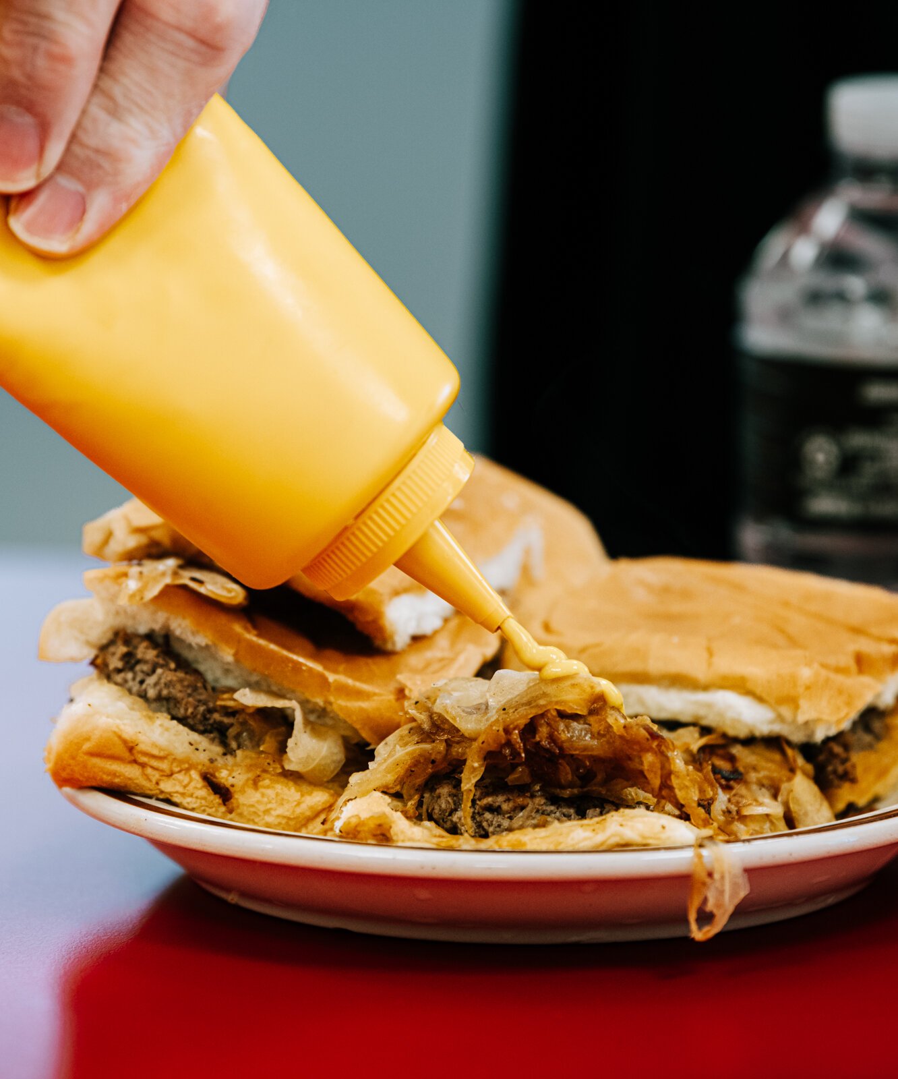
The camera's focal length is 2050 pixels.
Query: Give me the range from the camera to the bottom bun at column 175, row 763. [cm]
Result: 47.9
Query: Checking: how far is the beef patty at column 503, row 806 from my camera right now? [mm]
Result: 453
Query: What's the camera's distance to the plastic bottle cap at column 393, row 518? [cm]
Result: 43.4
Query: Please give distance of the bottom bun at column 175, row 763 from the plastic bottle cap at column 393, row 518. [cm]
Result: 8.9
